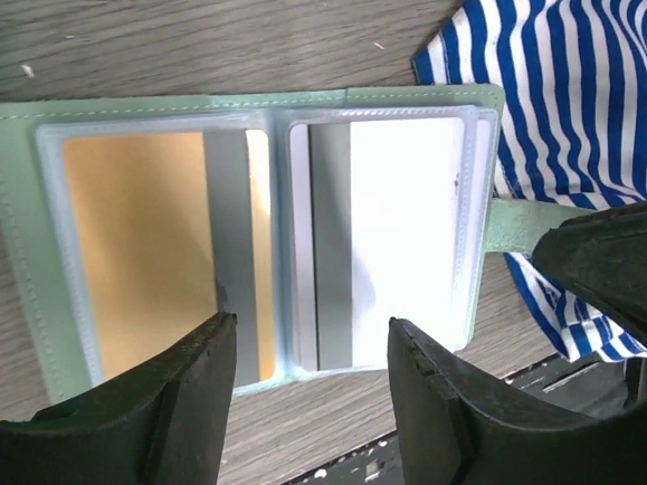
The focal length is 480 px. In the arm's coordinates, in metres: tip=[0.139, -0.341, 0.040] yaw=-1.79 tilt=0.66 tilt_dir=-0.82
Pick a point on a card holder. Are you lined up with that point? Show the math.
Card holder: at (284, 209)
Where the gripper would land if lowered vertically: (294, 312)
Gap right in the image ≈ -0.004 m
Gap up in the image ≈ 0.035 m
Image right, in the arm's axes = (cos(yaw), sin(yaw)) = (cos(-1.79), sin(-1.79)) = (-0.217, -0.976)
Image up, in the arm's axes = (-sin(yaw), cos(yaw)) = (0.976, -0.217)
Move = gap right × image right + gap up × image up = -0.004 × (-0.217, -0.976) + 0.035 × (0.976, -0.217) = (0.035, -0.004) m
New position = tip + move = (0.139, -0.341) + (0.035, -0.004) = (0.174, -0.345) m
Distance to move = √(0.035² + (-0.004)²) = 0.035 m
Lined up (within 0.02 m)? 0.035 ≥ 0.02, so no
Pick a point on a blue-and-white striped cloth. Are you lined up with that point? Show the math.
Blue-and-white striped cloth: at (645, 83)
Where the gripper would land if lowered vertically: (294, 312)
Gap right in the image ≈ 0.132 m
Gap up in the image ≈ 0.074 m
Image right, in the arm's axes = (cos(yaw), sin(yaw)) = (cos(-1.79), sin(-1.79)) = (-0.217, -0.976)
Image up, in the arm's axes = (-sin(yaw), cos(yaw)) = (0.976, -0.217)
Move = gap right × image right + gap up × image up = 0.132 × (-0.217, -0.976) + 0.074 × (0.976, -0.217) = (0.044, -0.145) m
New position = tip + move = (0.139, -0.341) + (0.044, -0.145) = (0.183, -0.486) m
Distance to move = √(0.044² + (-0.145)²) = 0.152 m
Lined up (within 0.02 m)? 0.152 ≥ 0.02, so no
